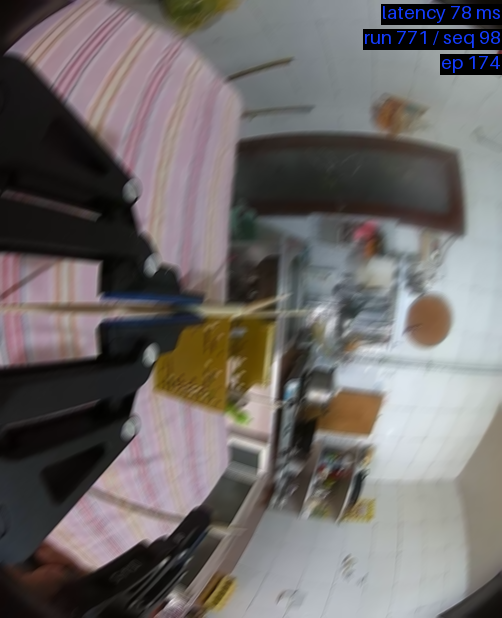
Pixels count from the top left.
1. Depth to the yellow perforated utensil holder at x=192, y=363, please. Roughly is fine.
Around 0.3 m
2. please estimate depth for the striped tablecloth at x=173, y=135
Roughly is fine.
Around 0.3 m
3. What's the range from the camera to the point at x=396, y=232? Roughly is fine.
Around 1.3 m
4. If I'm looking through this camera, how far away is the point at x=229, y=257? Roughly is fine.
Around 1.5 m
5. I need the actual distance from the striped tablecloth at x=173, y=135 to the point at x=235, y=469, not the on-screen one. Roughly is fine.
Around 1.8 m
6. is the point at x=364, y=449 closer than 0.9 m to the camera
No
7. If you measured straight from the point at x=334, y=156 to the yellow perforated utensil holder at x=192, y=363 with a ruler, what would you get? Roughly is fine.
Around 1.6 m
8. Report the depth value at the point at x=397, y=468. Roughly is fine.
Around 1.6 m
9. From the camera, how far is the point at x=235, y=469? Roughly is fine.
Around 1.4 m
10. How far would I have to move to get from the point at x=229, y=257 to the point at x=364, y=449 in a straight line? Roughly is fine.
Around 1.9 m
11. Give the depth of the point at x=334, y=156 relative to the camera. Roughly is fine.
Around 1.3 m
